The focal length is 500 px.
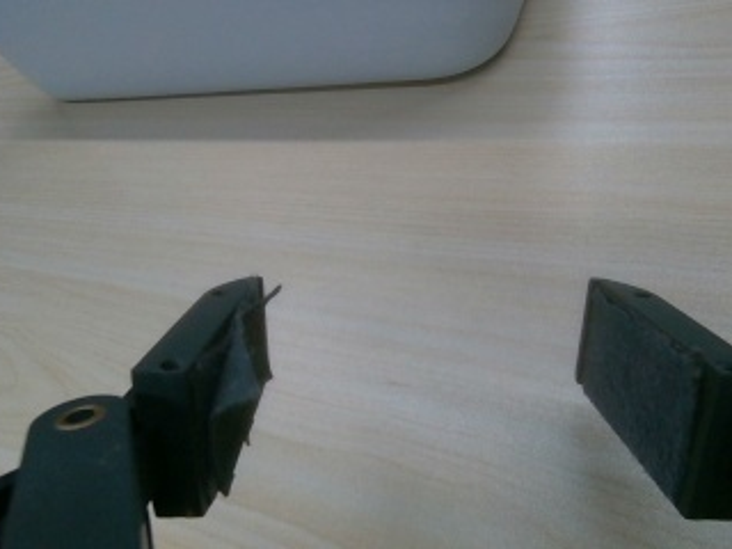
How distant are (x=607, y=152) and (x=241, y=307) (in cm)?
14.0

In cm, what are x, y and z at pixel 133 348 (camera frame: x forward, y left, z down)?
(18.7, 8.6, 2.8)

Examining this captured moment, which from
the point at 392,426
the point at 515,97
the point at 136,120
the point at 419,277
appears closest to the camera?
the point at 392,426

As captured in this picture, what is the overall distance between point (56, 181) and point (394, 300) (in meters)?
0.215

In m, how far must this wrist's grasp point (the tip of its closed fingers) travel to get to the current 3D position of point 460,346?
0.041

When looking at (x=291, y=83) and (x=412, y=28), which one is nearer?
(x=412, y=28)

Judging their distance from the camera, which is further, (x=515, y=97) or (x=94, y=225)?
(x=94, y=225)

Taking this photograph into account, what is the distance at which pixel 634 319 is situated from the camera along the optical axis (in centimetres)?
8.0

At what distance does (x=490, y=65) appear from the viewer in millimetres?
209

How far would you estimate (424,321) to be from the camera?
6.09 inches

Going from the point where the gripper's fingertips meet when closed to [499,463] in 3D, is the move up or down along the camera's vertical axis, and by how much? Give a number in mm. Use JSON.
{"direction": "down", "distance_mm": 42}

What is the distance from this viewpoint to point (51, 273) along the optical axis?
0.749 feet

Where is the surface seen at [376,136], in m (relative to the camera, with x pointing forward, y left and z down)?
(0.208, -0.004, -0.058)

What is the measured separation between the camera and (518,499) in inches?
4.73

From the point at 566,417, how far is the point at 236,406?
8.8 centimetres

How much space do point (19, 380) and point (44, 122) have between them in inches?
7.52

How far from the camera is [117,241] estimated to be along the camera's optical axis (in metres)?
0.225

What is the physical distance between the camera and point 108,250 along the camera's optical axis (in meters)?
0.223

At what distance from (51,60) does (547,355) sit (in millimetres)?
299

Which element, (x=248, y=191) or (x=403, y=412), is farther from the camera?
(x=248, y=191)

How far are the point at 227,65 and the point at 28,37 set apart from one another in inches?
4.59

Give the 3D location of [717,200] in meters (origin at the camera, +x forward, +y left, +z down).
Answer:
(0.145, -0.105, -0.022)

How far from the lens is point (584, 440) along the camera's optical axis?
123mm

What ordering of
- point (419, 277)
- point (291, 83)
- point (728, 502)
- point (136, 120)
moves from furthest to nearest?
point (136, 120) → point (291, 83) → point (419, 277) → point (728, 502)

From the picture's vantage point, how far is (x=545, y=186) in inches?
6.58

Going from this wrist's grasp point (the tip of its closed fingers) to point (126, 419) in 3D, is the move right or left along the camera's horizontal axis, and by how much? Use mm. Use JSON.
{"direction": "left", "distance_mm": 42}

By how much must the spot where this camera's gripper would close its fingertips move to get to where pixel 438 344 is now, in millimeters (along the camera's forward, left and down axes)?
(37, -10, 14)
